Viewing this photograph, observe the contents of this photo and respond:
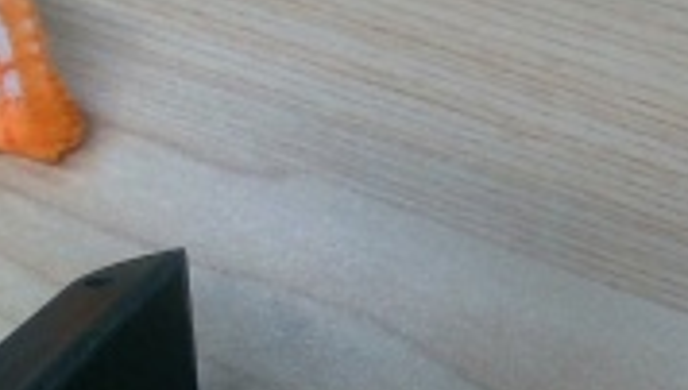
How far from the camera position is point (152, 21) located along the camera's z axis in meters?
0.14

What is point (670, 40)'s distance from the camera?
0.13 metres

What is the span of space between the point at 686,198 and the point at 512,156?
2.5cm

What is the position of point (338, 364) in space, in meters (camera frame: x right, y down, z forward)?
(0.000, 0.021, 0.104)

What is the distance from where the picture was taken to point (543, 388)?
99 mm

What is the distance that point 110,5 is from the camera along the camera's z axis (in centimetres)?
14.2

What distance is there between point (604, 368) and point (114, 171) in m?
0.07

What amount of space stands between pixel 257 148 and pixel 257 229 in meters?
0.01

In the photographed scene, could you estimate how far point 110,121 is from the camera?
0.13 meters

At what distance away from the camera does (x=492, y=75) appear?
0.13m

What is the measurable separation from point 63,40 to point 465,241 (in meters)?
0.07

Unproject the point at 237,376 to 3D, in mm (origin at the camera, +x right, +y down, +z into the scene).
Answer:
(-13, 23, 105)

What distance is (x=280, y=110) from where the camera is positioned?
127mm

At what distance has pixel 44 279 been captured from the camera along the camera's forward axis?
0.380ft

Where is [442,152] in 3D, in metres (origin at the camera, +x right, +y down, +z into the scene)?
(0.014, -0.006, 0.120)

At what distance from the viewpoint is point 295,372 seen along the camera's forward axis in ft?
0.34

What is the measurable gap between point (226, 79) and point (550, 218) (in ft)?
0.17
